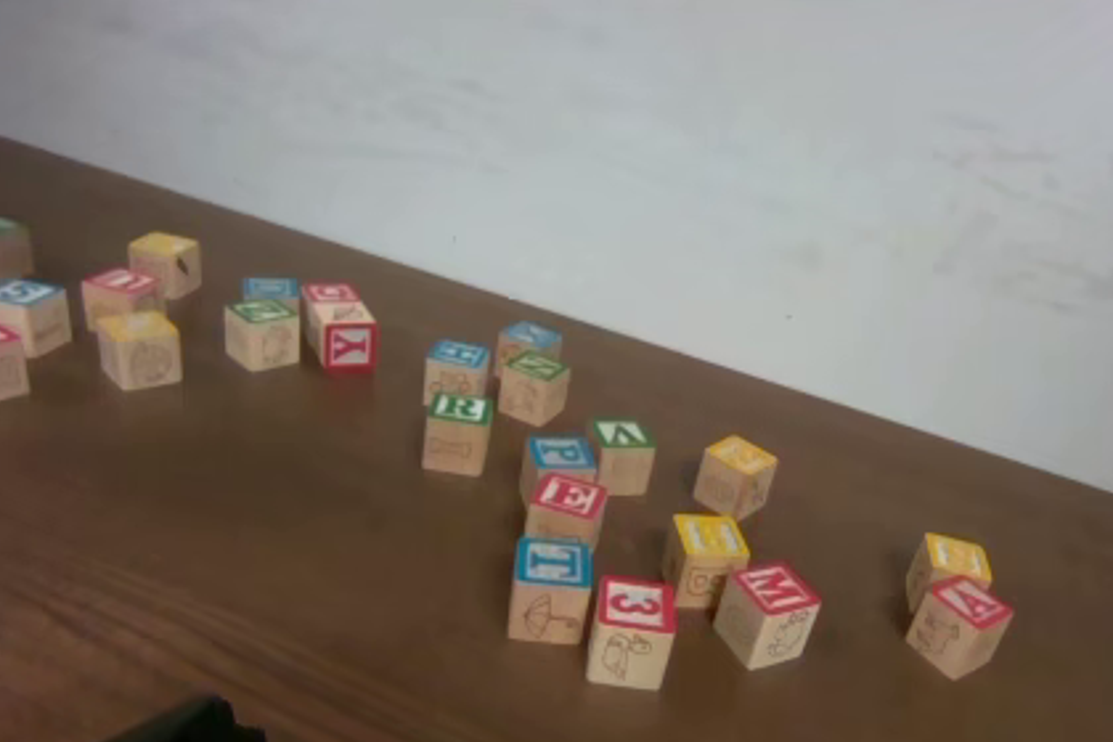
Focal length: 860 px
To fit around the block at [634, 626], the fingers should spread 29 millimeters.
